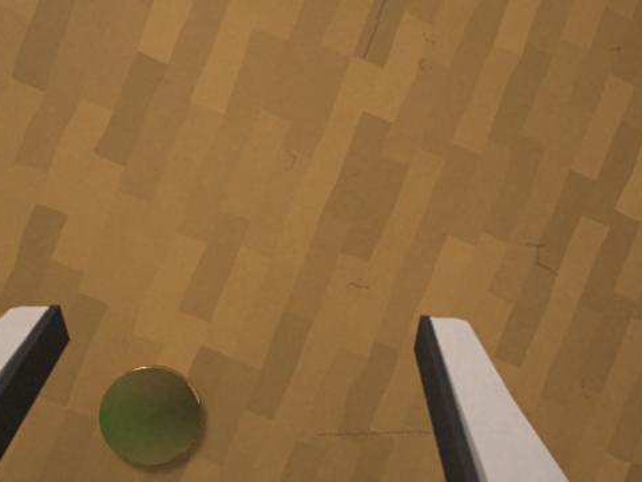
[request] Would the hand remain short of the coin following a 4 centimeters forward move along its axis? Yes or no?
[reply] no
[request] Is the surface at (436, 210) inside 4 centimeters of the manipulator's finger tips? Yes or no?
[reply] no
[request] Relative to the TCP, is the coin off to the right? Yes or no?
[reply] no
